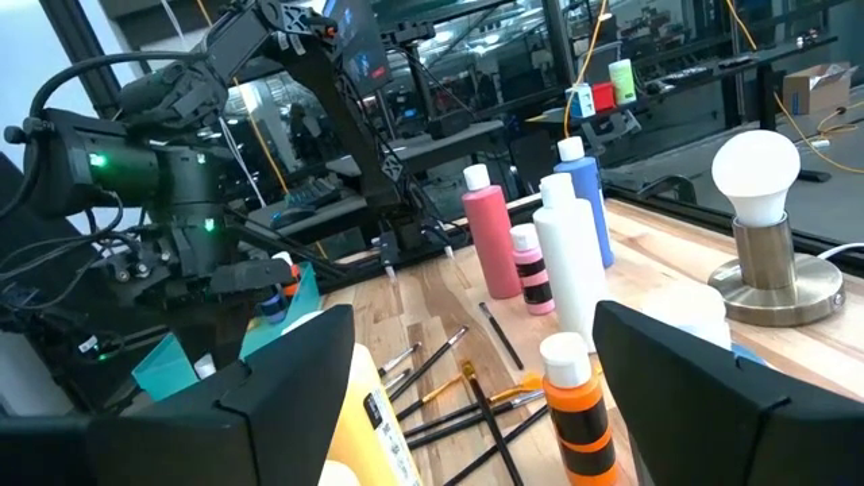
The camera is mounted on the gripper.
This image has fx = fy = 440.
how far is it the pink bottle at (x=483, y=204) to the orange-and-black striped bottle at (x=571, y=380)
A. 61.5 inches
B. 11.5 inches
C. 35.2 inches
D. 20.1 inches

B

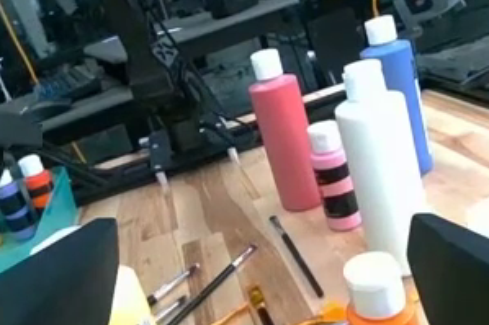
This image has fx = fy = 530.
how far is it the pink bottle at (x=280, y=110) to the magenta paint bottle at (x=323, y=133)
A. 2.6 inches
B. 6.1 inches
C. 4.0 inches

A

